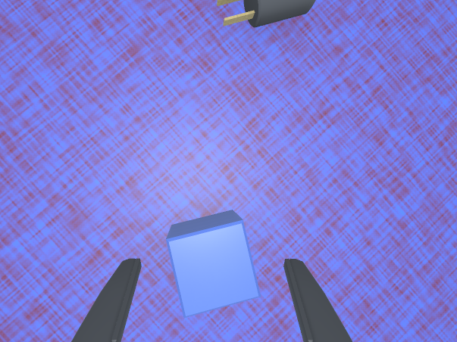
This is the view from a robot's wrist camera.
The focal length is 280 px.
Tell me how much farther the gripper must advance to line up with the charger at column 272, row 0.
8.7 centimetres
How far up or down in the gripper frame must the TCP shift to be aligned with the charger at column 272, row 0?
10.9 centimetres up
How big is the sideways gap from the hand to the charger at column 272, row 0, and which way?
3.3 centimetres to the right
In this wrist-cam shot, is the point at column 154, row 276 on the left or the right side of the fingers?
left
side-to-side offset of the point at column 155, row 61 from fingertips
3.6 centimetres to the left
